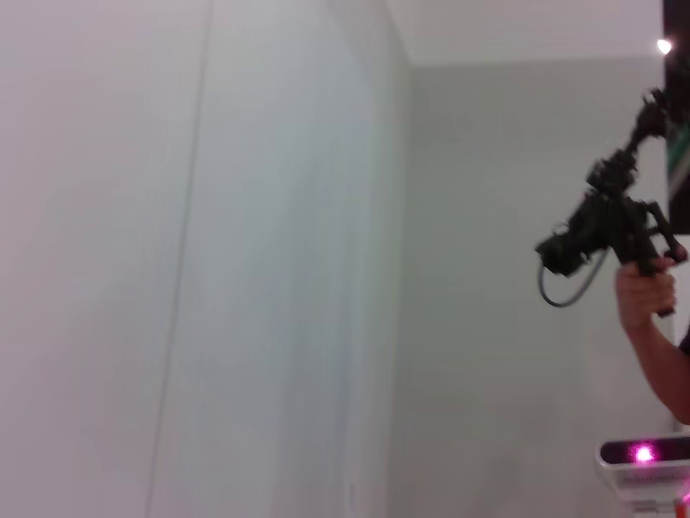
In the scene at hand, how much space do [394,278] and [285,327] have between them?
654 millimetres

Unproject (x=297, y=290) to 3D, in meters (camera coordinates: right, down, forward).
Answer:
(-0.058, 0.041, 0.937)

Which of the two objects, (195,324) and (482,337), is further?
(482,337)

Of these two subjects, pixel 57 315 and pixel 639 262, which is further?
pixel 639 262

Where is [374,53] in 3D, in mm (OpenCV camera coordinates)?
(72, -410, 1296)

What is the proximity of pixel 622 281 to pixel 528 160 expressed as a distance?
662mm

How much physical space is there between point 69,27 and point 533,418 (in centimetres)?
126.9

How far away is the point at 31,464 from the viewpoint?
1.536 feet

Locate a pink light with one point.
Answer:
[644, 453]

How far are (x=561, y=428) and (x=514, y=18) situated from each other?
3.267 ft

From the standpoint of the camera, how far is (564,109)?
1.58 metres

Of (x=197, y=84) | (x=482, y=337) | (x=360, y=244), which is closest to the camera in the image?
(x=197, y=84)

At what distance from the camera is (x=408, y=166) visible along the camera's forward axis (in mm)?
1638

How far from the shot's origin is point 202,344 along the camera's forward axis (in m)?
0.69

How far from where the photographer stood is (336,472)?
114.3cm

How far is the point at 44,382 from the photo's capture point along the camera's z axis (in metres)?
0.47

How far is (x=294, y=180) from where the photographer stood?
3.006 feet

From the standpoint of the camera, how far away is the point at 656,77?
1.55 meters
